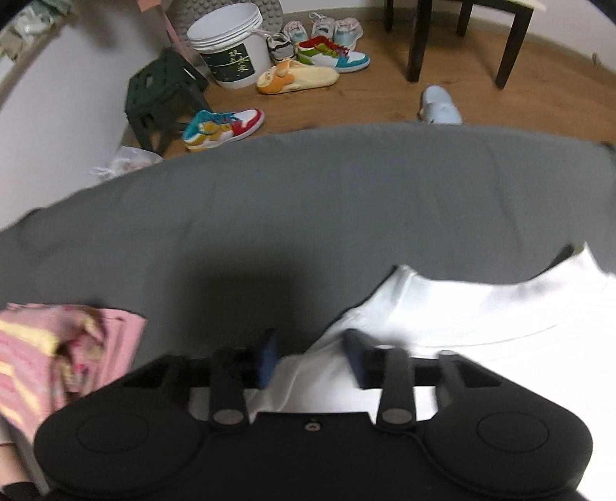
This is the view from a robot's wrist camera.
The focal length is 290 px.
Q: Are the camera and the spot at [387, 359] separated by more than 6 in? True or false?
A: False
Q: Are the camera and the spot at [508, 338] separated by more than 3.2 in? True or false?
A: True
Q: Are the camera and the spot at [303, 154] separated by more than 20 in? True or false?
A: False
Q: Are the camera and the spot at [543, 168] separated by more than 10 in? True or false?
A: False
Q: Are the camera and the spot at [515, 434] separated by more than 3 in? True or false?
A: False
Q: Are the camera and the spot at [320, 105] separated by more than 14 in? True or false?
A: True
